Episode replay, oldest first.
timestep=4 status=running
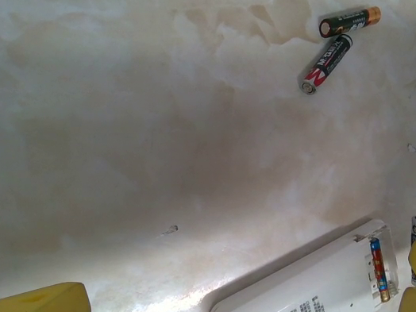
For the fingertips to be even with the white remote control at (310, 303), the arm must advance 5 centimetres.
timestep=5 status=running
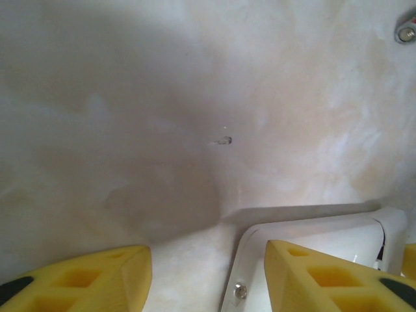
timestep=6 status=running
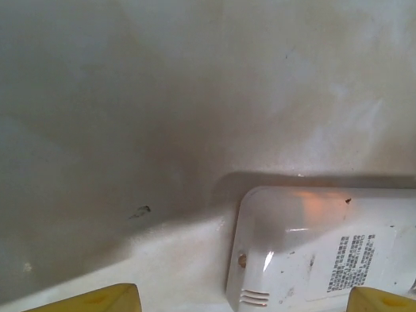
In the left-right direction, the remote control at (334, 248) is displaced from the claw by 4 centimetres right.
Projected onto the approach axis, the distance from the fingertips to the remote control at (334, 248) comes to 3 centimetres.
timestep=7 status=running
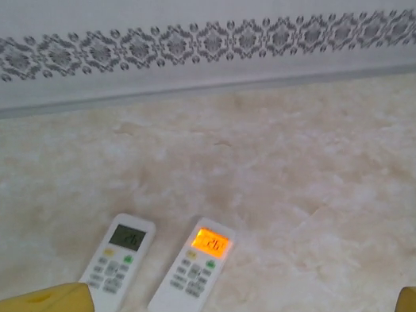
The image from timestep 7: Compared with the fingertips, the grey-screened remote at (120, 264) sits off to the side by 14 centimetres left.
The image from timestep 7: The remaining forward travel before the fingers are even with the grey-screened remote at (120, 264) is 22 centimetres.
